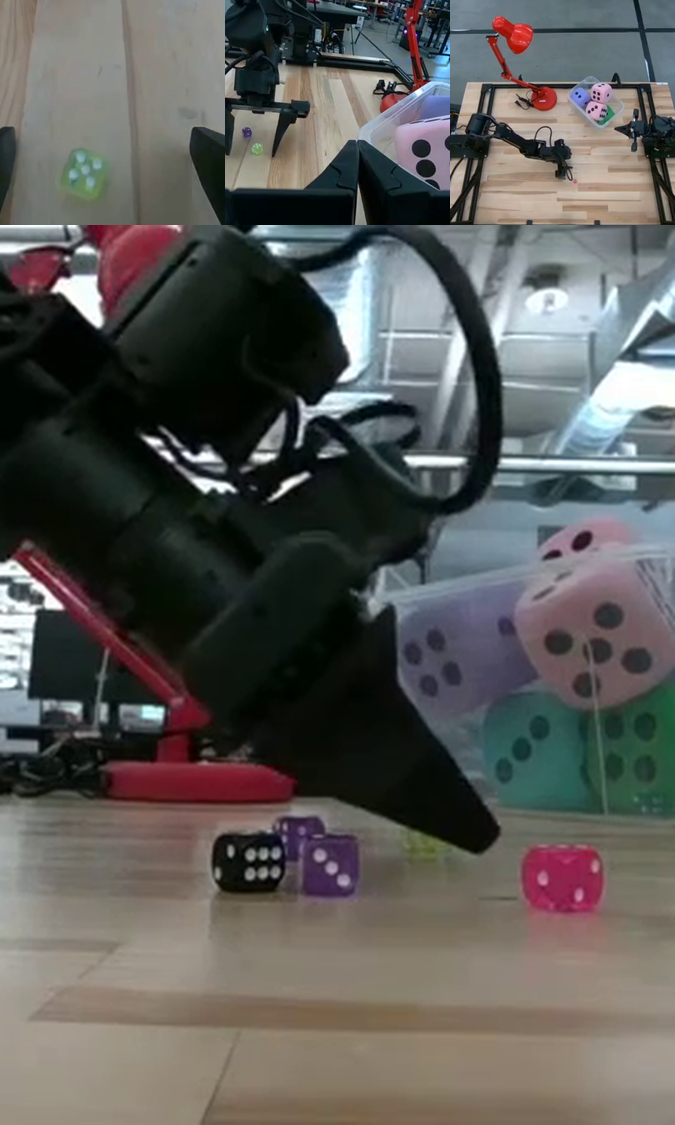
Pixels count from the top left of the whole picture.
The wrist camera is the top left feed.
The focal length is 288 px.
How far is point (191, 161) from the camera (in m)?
0.11
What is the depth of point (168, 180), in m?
0.11
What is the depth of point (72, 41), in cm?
13.7
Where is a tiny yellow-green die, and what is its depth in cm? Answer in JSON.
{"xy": [83, 174], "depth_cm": 10.0}
